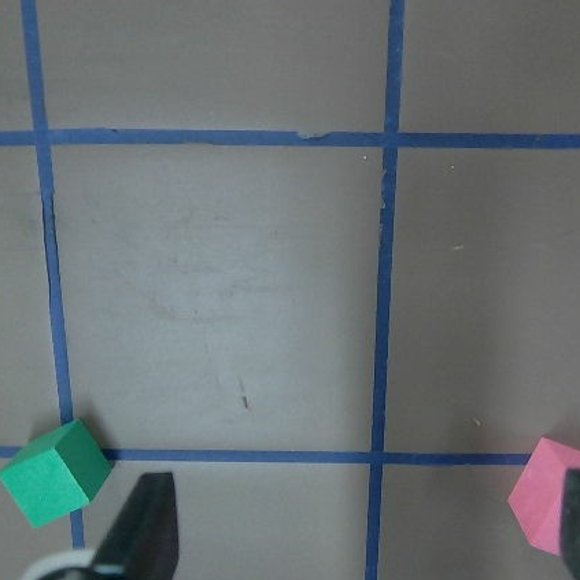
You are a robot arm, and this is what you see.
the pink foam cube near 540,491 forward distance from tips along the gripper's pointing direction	28.5 cm
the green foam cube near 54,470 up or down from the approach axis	down
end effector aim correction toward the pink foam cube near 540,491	right 14.0 cm and down 14.1 cm
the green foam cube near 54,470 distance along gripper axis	26.4 cm
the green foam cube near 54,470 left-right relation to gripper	left
